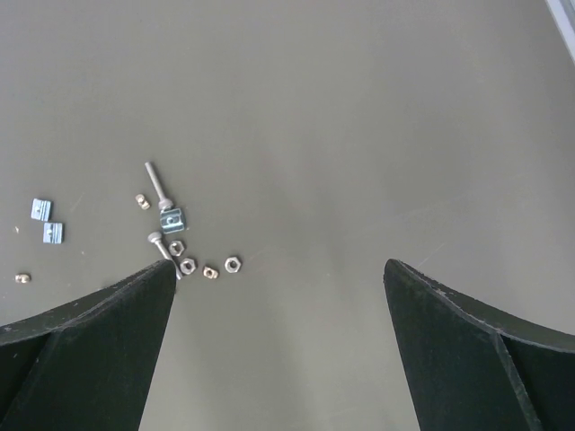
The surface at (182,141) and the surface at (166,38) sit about ten centimetres from each other.
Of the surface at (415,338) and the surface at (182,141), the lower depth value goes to the surface at (415,338).
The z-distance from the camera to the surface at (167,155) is thirty-two centimetres.
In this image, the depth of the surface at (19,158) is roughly thirty-five centimetres.
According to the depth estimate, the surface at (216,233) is thirty-one centimetres from the camera.
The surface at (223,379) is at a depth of thirty-one centimetres.
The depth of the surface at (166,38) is thirty-three centimetres.
